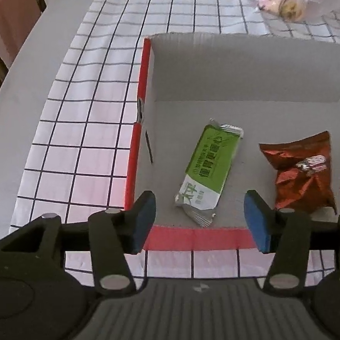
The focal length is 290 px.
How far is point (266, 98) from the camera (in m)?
0.387
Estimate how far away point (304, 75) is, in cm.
35.4
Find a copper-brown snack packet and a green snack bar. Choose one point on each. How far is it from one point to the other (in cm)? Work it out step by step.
Copper-brown snack packet: at (301, 174), depth ≈ 28.3 cm
Green snack bar: at (211, 170), depth ≈ 30.6 cm
Offset across the image ≈ 9.2 cm
Depth offset = 30.6 − 28.3 = 2.3 cm
Straight-line distance = √(offset across the image² + depth offset²) = √(9.2² + 2.3²) = 9.5 cm
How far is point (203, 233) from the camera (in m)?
0.198
